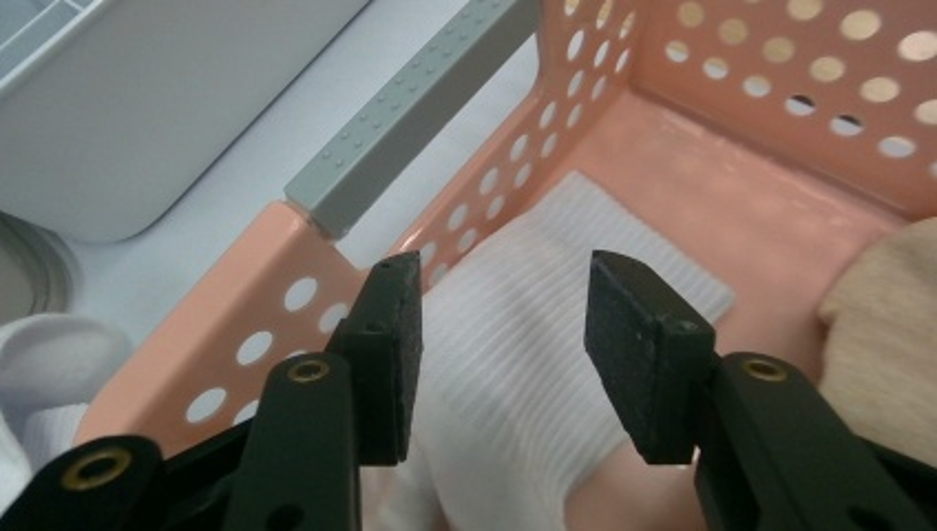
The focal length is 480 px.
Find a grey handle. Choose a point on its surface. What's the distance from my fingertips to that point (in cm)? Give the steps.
Where the fingertips would meet: pixel (505, 301), depth ≈ 11.2 cm
Grey handle: pixel (407, 113), depth ≈ 10.5 cm
Ahead = object depth - fingertip depth = 10.5 - 11.2 = -0.7 cm
Right of the fingertips ≈ -2.2 cm
Down from the fingertips ≈ -4.2 cm
Total distance = sqrt(ahead^2 + right^2 + down^2) = sqrt((-0.7)^2 + (-2.2)^2 + (-4.2)^2) = 4.8 cm
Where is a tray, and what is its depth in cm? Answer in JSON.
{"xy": [32, 271], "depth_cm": 20.5}
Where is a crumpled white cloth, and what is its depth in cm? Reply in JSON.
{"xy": [36, 366], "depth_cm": 14.4}
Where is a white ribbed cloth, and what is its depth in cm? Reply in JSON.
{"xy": [520, 332], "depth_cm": 13.7}
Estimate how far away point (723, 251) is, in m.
0.17
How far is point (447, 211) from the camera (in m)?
0.14
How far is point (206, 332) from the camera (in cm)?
9.3
